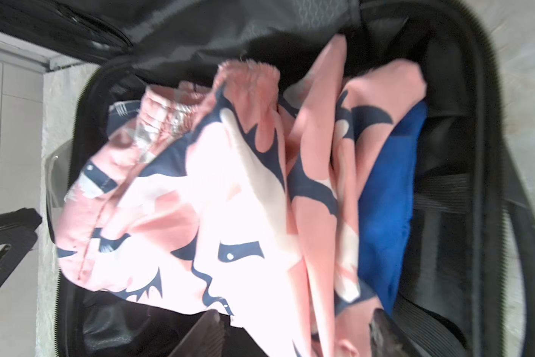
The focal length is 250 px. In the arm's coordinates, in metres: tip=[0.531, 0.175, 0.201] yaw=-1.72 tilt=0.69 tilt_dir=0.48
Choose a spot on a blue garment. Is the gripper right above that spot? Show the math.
Blue garment: pixel (387, 209)
Spot straight below the gripper: (310, 299)
Gap right in the picture ≈ 0.031 m
Gap up in the picture ≈ 0.037 m
Picture right, in the arm's axes = (cos(yaw), sin(yaw)) = (cos(-1.72), sin(-1.72)) = (-0.149, -0.989)
Picture up, in the arm's axes = (-sin(yaw), cos(yaw)) = (0.989, -0.149)
Move = gap right × picture right + gap up × picture up = 0.031 × (-0.149, -0.989) + 0.037 × (0.989, -0.149) = (0.032, -0.036) m
New position = tip + move = (0.531, 0.175) + (0.032, -0.036) = (0.563, 0.139) m
Distance to move = √(0.032² + (-0.036)²) = 0.048 m
Lined up (within 0.02 m)? 0.048 ≥ 0.02, so no
